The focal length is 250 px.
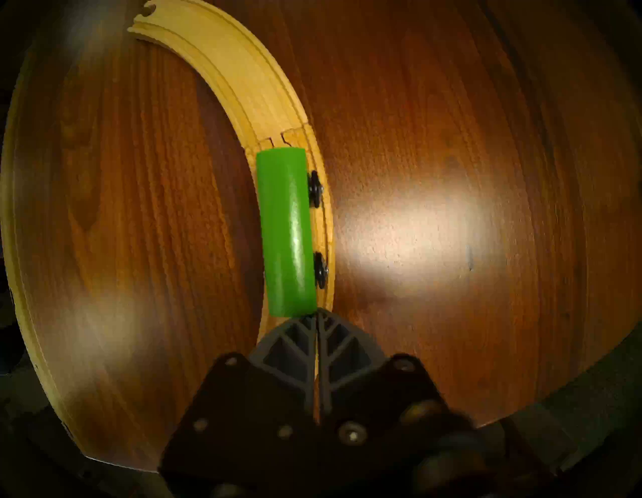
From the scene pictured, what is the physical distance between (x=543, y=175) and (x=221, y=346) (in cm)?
24.4

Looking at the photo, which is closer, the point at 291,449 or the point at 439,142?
the point at 291,449

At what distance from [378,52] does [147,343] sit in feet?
0.810

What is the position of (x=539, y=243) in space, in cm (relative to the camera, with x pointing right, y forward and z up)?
(15.0, 14.2, 0.2)

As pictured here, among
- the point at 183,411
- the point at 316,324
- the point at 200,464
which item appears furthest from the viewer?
the point at 183,411

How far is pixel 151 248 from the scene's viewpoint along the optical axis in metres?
0.150

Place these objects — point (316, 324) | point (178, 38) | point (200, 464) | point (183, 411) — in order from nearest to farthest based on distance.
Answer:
point (200, 464), point (316, 324), point (178, 38), point (183, 411)

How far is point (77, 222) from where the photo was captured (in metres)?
0.151

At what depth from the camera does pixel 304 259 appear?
0.110 m

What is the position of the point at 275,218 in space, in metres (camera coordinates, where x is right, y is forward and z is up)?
(-0.018, 0.106, 0.013)

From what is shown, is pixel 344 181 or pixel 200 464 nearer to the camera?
pixel 200 464

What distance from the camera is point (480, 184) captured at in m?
0.141

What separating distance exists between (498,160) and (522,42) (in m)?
0.106

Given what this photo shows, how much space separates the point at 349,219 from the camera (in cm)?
14.5

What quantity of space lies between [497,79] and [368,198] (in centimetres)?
12.3

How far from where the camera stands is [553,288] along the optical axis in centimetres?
14.4

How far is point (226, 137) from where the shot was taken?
0.471ft

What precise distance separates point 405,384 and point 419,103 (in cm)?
15.1

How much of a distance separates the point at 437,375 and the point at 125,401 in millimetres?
237

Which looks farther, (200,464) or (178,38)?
(178,38)

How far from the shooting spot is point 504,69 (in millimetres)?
133

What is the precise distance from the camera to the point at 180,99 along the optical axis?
14.2cm

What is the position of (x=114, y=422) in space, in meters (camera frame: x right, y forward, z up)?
(-0.176, 0.164, -0.152)
